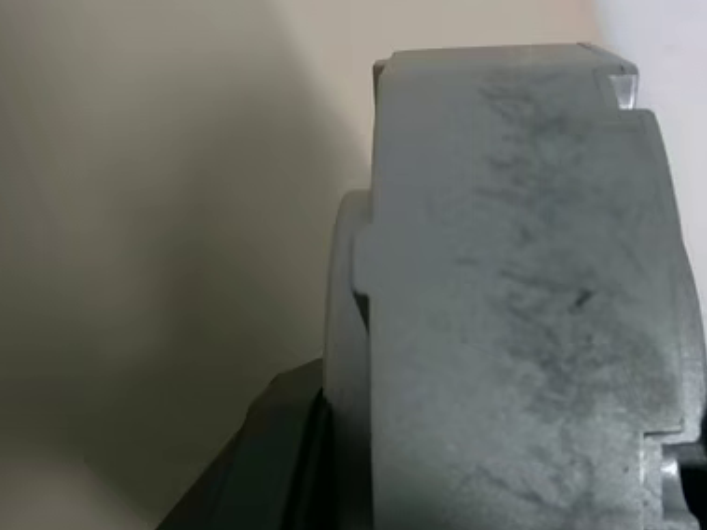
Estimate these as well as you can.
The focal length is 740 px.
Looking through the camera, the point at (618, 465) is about 61 mm away.
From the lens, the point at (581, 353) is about 64 mm away.
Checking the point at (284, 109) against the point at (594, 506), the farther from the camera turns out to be the point at (284, 109).
